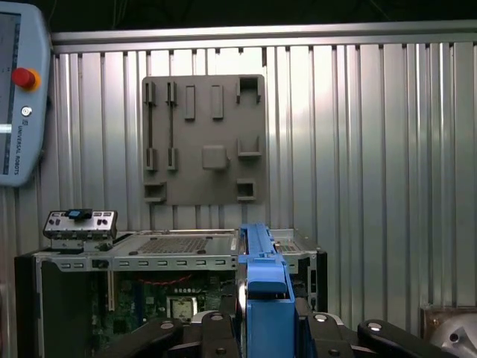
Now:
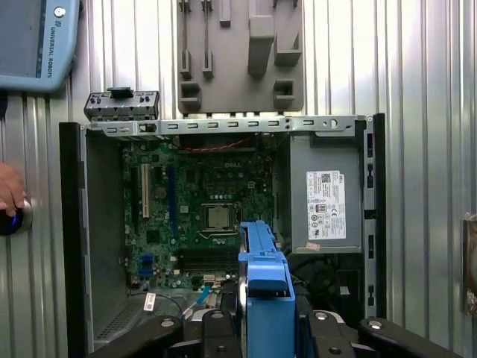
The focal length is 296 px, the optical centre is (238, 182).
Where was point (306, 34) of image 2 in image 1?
[269, 129]
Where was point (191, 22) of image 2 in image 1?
[156, 116]
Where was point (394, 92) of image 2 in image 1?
[355, 186]
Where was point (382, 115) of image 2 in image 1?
[325, 254]
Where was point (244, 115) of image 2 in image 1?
[209, 209]
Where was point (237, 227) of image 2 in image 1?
hidden
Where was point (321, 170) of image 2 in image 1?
hidden
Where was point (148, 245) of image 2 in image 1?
[115, 335]
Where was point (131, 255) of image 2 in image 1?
[98, 344]
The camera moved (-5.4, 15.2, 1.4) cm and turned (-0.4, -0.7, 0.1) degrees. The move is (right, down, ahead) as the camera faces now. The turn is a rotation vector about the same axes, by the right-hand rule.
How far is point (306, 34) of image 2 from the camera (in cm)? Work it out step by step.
Match in image 1: (269, 129)
Lens distortion: small
With the camera's turn undone = (269, 129) rotated by (0.4, 0.7, -0.1) degrees = (273, 127)
Shift in y = 127 - 34 = 93 px
Pixels from centre = 127 - 182 = -55 px
Depth = (focal length × move down - pixels from centre × move ahead) / shift = (296 × 15.2 - (-55) × 1.4) / 93 = (4499.2 - (-77)) / 93 = 4576.2 / 93 = 49.2 cm
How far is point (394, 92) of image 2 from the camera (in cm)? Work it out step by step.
Match in image 1: (355, 186)
Lens distortion: small
With the camera's turn undone = (355, 186) rotated by (0.4, 0.7, -0.1) degrees = (359, 184)
Shift in y = 184 - 92 = 92 px
Pixels from centre = 184 - 182 = 2 px
Depth = (focal length × move down - pixels from centre × move ahead) / shift = (296 × 15.2 - 2 × 1.4) / 92 = (4499.2 - 2.8) / 92 = 4496.4 / 92 = 48.9 cm
